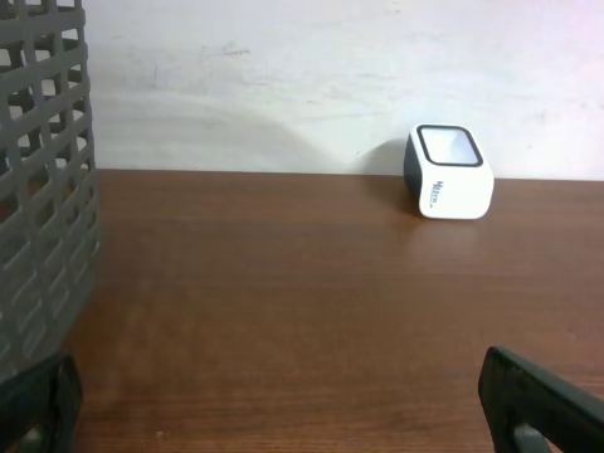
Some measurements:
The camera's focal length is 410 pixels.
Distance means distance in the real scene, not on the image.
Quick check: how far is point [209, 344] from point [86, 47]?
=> Approx. 0.238 meters.
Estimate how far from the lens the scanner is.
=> Approx. 0.502 meters.
